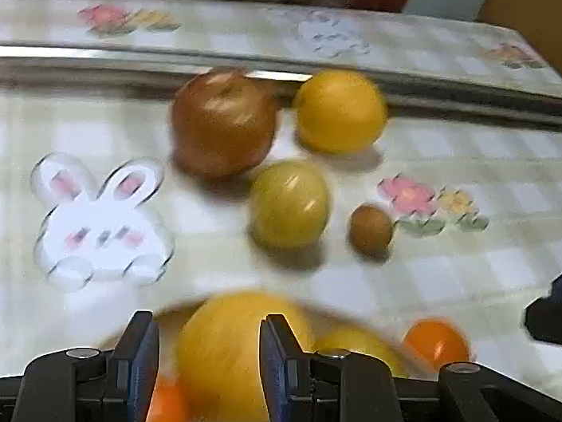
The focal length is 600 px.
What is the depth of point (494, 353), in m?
0.306
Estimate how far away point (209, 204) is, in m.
0.347
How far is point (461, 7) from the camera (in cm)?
110.7
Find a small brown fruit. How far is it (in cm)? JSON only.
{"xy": [369, 223], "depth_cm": 33.4}
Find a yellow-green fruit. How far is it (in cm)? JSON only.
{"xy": [289, 202], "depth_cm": 30.9}
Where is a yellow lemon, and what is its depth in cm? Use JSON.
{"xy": [343, 112], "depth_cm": 37.2}
